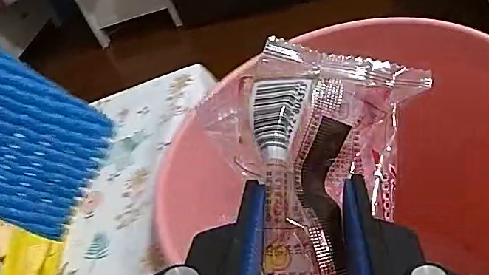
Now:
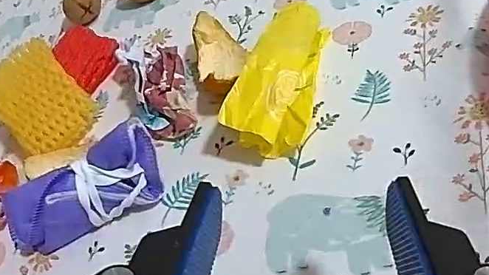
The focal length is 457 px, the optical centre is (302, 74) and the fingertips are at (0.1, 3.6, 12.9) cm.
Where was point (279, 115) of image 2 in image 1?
out of view
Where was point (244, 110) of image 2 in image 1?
out of view
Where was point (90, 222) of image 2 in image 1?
out of view
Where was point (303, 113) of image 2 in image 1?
[49, 274]
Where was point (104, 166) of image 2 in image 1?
out of view
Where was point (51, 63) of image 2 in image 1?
out of view
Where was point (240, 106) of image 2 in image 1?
out of view
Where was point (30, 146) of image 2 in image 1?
out of view
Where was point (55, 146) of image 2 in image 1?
out of view
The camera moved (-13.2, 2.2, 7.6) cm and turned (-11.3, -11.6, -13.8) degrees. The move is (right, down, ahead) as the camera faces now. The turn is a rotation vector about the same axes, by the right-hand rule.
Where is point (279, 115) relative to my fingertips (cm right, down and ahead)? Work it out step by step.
Match in image 1: out of view, so can't triangulate
Depth ≈ 20.7 cm
Right of the camera = (x - centre x) × depth / focal length = (279 - 302) × 20.7 / 457 = -1.0 cm
Down from the camera = (y - centre y) × depth / focal length = (115 - 74) × 20.7 / 457 = 1.9 cm
From the fingertips = (right, down, depth) - fingertips = (-1.0, 1.9, 20.7) - (0.1, 3.6, 12.9) = (-1.1, -1.7, 7.8) cm
Between the fingers? no
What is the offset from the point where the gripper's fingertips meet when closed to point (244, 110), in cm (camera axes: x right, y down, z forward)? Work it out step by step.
Match in image 1: out of view, so can't triangulate
Depth ≈ 20.7 cm
Right of the camera = (x - centre x) × depth / focal length = (244 - 302) × 20.7 / 457 = -2.6 cm
Down from the camera = (y - centre y) × depth / focal length = (110 - 74) × 20.7 / 457 = 1.6 cm
From the fingertips = (right, down, depth) - fingertips = (-2.6, 1.6, 20.7) - (0.1, 3.6, 12.9) = (-2.7, -2.0, 7.8) cm
Between the fingers? no
